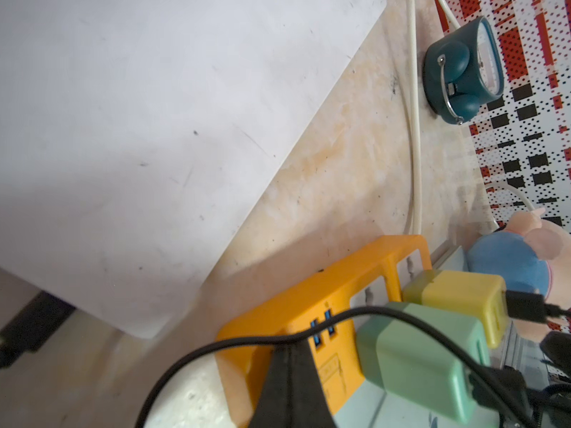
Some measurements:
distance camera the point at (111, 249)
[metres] 0.081 metres.
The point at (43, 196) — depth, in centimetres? I'd estimate 7.2 centimetres.
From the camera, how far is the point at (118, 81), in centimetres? Around 8.5 centimetres.
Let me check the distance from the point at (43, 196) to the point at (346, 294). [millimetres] 125 millimetres
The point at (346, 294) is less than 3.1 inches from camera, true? no
